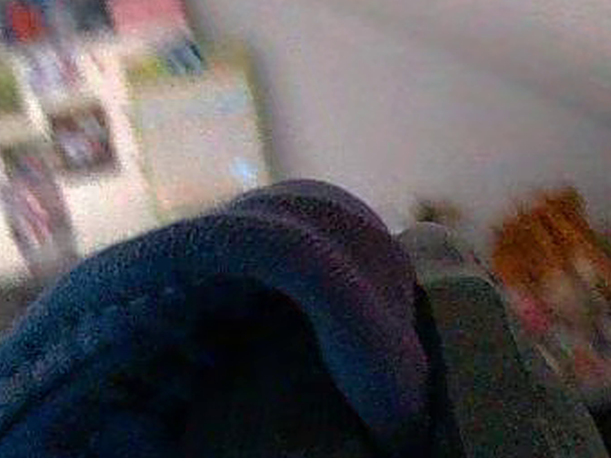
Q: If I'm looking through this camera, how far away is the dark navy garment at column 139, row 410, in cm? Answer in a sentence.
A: Relative to the camera, the dark navy garment at column 139, row 410 sits at a depth of 6.6 centimetres.
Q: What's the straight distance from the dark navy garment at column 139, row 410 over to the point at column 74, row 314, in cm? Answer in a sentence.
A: As the crow flies, the dark navy garment at column 139, row 410 to the point at column 74, row 314 is 1.1 centimetres.
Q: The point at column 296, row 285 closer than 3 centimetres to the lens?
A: nope
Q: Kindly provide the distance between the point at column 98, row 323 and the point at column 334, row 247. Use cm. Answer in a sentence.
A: As the crow flies, the point at column 98, row 323 to the point at column 334, row 247 is 2.1 centimetres.
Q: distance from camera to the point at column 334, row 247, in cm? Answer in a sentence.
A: The photo places the point at column 334, row 247 at a depth of 6.4 centimetres.
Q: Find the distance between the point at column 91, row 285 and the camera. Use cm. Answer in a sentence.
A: From where the picture was taken, the point at column 91, row 285 is about 6.4 centimetres away.
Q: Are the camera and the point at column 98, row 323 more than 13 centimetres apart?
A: nope
